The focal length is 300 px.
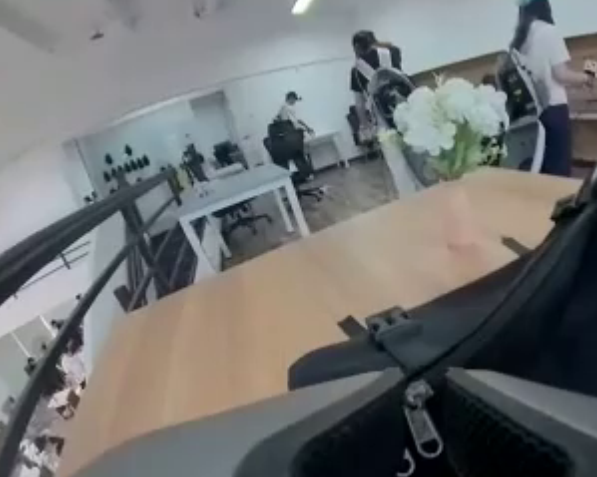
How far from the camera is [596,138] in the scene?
1.846 meters

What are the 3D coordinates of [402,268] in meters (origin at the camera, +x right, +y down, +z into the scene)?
(0.178, 0.055, 0.507)

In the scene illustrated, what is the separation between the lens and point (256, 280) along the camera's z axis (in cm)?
68.1

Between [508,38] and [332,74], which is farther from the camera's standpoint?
[332,74]

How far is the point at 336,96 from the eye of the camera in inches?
208.75

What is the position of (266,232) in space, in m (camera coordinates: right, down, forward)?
(-0.360, -0.067, 3.569)

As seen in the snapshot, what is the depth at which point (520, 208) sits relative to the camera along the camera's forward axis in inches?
20.79

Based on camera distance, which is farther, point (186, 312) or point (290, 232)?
point (290, 232)

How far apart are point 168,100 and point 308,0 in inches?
112.97

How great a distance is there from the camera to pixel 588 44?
5.090 feet

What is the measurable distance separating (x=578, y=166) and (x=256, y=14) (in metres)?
5.571

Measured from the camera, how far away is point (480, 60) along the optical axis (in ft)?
9.214

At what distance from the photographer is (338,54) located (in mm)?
5043

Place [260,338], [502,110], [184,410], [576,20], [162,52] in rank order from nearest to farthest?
1. [502,110]
2. [184,410]
3. [260,338]
4. [576,20]
5. [162,52]

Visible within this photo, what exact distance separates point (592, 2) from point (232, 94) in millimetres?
5309

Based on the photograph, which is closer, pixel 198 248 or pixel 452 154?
pixel 452 154

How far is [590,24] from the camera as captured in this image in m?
1.439

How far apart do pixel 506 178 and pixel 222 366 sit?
2.711ft

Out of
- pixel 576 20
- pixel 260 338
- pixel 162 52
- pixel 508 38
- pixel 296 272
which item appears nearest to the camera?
pixel 260 338

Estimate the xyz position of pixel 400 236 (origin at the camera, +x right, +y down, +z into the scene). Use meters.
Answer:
(0.213, -0.004, 0.618)

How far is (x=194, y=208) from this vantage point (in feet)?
6.953

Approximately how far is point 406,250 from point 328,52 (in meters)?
5.608

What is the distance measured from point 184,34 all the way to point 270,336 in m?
5.973
